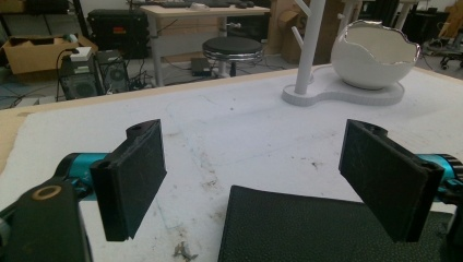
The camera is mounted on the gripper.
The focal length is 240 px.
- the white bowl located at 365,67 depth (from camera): 38.9cm
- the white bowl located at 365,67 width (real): 13.0cm
